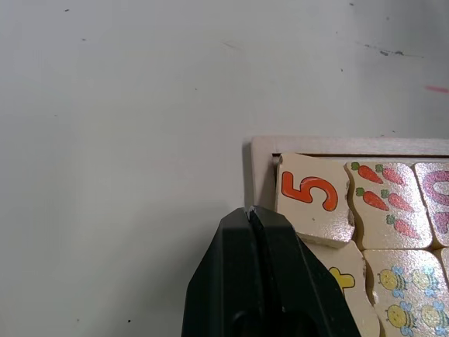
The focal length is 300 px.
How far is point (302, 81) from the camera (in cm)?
14.5
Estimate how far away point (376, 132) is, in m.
0.14
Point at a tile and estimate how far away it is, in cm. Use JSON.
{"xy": [312, 184], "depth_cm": 11.9}
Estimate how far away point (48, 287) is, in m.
0.10
